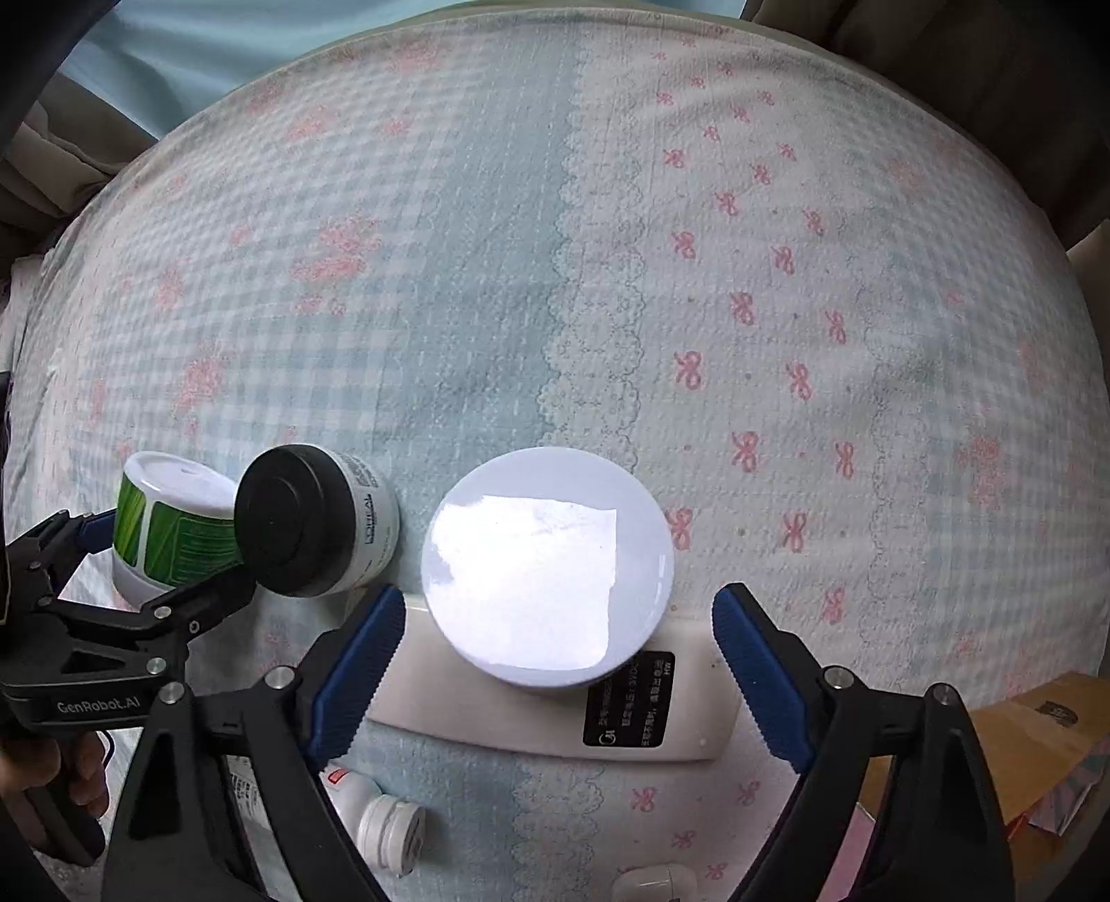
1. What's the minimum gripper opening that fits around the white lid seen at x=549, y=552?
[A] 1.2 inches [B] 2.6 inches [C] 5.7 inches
[B]
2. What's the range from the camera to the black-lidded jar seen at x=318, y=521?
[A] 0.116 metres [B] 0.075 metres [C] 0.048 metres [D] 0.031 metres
[A]
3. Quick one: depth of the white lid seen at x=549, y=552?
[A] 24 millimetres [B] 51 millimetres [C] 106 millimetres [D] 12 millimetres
[C]
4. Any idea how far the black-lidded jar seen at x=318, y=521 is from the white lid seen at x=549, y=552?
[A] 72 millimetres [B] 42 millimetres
[A]
